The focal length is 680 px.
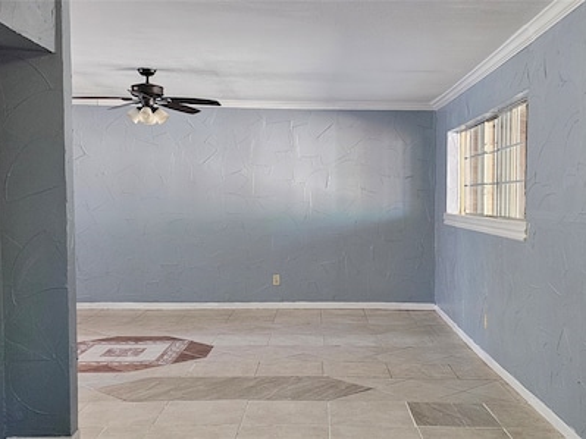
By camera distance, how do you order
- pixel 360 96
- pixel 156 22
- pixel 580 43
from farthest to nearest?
pixel 360 96 > pixel 156 22 > pixel 580 43

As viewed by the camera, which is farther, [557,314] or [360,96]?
[360,96]

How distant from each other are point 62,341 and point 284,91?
12.5 feet

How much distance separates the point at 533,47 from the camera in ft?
12.4

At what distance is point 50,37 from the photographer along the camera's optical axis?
2.99m

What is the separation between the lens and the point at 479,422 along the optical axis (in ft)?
11.7

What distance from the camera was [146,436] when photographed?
3.45m

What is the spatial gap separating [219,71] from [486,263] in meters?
2.52

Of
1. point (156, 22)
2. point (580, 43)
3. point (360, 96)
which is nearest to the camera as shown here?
point (580, 43)

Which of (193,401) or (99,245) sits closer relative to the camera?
(193,401)

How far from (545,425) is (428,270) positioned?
3794 millimetres

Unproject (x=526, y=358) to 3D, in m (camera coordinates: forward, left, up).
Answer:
(3.96, -1.39, -0.83)

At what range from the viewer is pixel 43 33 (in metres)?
2.92

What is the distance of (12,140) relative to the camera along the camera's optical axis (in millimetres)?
3055

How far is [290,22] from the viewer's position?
148 inches

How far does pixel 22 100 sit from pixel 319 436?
2.11m

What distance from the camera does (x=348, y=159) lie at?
7.24 metres

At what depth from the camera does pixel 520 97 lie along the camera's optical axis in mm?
4100

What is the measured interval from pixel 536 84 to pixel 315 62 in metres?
1.73

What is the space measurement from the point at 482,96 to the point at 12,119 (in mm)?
3343

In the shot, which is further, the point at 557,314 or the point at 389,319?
the point at 389,319

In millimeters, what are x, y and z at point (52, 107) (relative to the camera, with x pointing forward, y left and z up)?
(3050, 1057, 492)

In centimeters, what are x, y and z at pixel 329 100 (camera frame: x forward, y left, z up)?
(697, -38, 123)
